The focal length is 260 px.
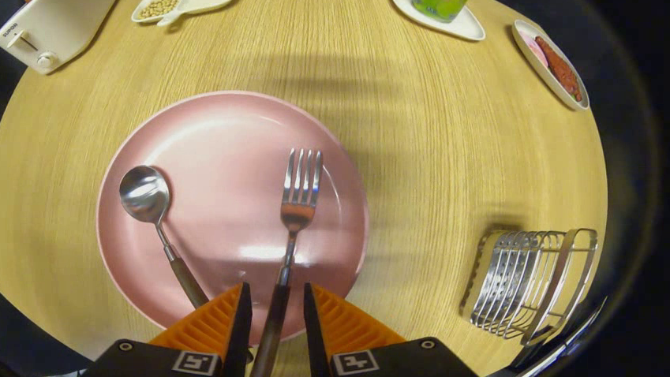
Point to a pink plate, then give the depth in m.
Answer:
(229, 134), 0.183 m

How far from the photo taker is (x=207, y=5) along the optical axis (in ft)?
0.67

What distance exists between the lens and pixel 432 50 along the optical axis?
0.771 ft

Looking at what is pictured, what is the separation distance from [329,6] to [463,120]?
20.7cm

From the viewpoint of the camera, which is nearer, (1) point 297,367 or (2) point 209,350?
(2) point 209,350

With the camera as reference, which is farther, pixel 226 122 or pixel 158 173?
pixel 226 122

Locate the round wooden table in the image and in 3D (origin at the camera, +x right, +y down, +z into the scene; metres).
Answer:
[445,126], at (0.106, -0.064, 0.222)

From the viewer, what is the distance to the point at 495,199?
0.22 meters

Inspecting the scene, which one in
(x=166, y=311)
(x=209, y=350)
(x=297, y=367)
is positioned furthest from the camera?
(x=297, y=367)

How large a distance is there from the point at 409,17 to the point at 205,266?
37.2 centimetres

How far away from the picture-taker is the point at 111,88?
184mm

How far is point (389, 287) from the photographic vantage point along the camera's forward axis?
19.9cm

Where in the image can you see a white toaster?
(56,20)

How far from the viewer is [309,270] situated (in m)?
0.18

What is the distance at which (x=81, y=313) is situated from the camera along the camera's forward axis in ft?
0.47

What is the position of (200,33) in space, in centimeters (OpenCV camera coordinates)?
(-13.6, -19.9, 20.7)

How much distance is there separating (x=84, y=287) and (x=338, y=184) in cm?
28.0

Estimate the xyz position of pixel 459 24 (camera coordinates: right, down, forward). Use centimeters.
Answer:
(18.6, -24.3, 24.8)

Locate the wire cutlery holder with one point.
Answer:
(527,279)

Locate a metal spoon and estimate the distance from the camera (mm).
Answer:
[145, 195], 155 mm

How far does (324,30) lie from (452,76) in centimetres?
14.5

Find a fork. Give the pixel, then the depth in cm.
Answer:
(300, 192), 18.2 cm

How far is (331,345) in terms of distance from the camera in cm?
8.3
